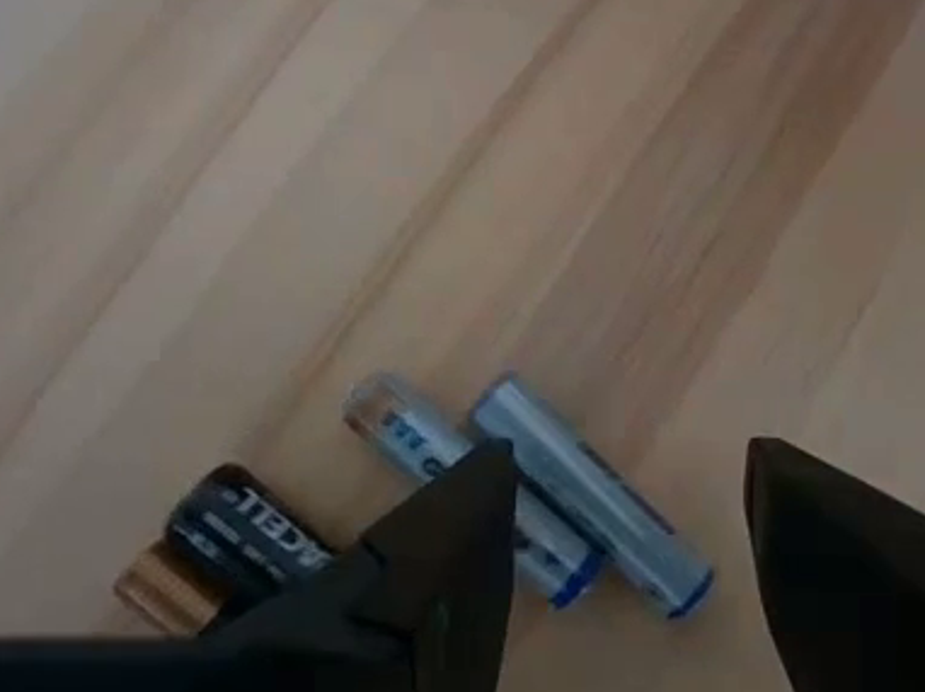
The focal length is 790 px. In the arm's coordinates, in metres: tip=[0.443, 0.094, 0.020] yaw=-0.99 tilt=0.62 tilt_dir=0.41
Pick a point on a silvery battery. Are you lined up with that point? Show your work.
Silvery battery: pixel (577, 480)
Going straight down, the gripper lands at: (618, 478)
Offset right in the picture ≈ -0.006 m
Offset up in the picture ≈ -0.001 m
Picture right, in the arm's axes = (cos(yaw), sin(yaw)) = (cos(-0.99), sin(-0.99)) = (0.549, -0.836)
Picture up, in the arm's axes = (-sin(yaw), cos(yaw)) = (0.836, 0.549)
Move = offset right × picture right + offset up × picture up = -0.006 × (0.549, -0.836) + (-0.001) × (0.836, 0.549) = (-0.004, 0.004) m
Target = tip + move = (0.443, 0.094) + (-0.004, 0.004) = (0.439, 0.098) m
Length of the move = √((-0.004)² + 0.004²) = 0.006 m
Lined up (within 0.02 m)? 0.006 < 0.02, so yes
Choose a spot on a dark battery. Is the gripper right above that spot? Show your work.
Dark battery: pixel (238, 538)
Going straight down, the gripper lands at: (618, 478)
Offset right in the picture ≈ -0.053 m
Offset up in the picture ≈ -0.008 m
Picture right, in the arm's axes = (cos(yaw), sin(yaw)) = (cos(-0.99), sin(-0.99)) = (0.549, -0.836)
Picture up, in the arm's axes = (-sin(yaw), cos(yaw)) = (0.836, 0.549)
Move = offset right × picture right + offset up × picture up = -0.053 × (0.549, -0.836) + (-0.008) × (0.836, 0.549) = (-0.036, 0.040) m
Target = tip + move = (0.443, 0.094) + (-0.036, 0.040) = (0.407, 0.134) m
Length of the move = √((-0.036)² + 0.040²) = 0.054 m
Lined up (within 0.02 m)? 0.054 ≥ 0.02, so no
